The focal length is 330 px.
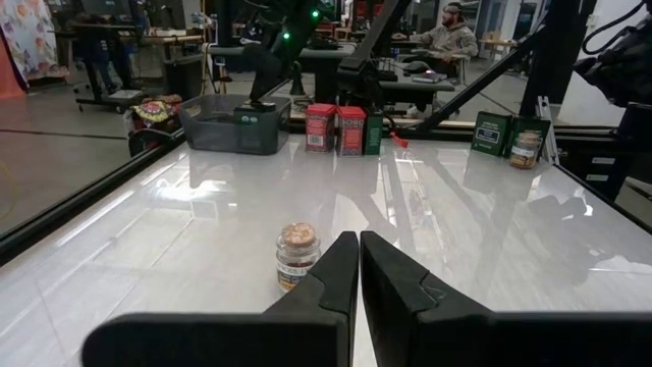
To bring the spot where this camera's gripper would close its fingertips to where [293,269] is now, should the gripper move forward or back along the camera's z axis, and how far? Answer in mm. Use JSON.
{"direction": "forward", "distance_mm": 169}

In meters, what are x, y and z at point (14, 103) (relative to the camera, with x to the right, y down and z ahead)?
(-3.845, -1.020, 3.999)

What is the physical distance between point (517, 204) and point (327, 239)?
0.294m

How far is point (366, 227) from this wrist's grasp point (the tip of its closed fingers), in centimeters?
30.7

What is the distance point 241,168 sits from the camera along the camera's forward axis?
56.2cm

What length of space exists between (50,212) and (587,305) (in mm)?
588

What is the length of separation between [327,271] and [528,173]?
0.617 metres

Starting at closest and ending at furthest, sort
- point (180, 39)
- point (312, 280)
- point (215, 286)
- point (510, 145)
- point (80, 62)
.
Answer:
point (312, 280) < point (215, 286) < point (510, 145) < point (180, 39) < point (80, 62)

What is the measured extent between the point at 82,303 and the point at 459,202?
1.506 feet

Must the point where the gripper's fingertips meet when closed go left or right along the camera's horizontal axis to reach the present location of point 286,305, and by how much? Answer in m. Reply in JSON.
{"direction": "left", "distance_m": 0.018}

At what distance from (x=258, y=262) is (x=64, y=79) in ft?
16.974

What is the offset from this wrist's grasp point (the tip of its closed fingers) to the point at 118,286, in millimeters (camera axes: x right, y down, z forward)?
(-209, 76, 200)

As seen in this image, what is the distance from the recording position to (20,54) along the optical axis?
3548 millimetres

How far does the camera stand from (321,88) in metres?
1.116

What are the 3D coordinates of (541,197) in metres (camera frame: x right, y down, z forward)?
(0.326, 0.016, 0.502)

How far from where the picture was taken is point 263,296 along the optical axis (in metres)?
0.305

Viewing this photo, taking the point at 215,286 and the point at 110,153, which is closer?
the point at 215,286

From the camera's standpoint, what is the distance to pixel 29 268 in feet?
1.078

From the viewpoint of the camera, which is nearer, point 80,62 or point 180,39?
point 180,39

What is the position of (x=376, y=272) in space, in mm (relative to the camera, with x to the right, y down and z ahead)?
(12, 21, 80)

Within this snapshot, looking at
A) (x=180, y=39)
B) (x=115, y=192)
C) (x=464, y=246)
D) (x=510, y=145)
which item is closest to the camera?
(x=464, y=246)

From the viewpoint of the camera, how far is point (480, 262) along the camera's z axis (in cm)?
35.7

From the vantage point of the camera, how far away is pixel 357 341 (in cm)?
26.1

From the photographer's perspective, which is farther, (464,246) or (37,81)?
(37,81)

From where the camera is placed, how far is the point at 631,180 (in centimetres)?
73.3

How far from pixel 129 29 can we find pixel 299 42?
3.744 metres

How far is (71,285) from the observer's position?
309mm
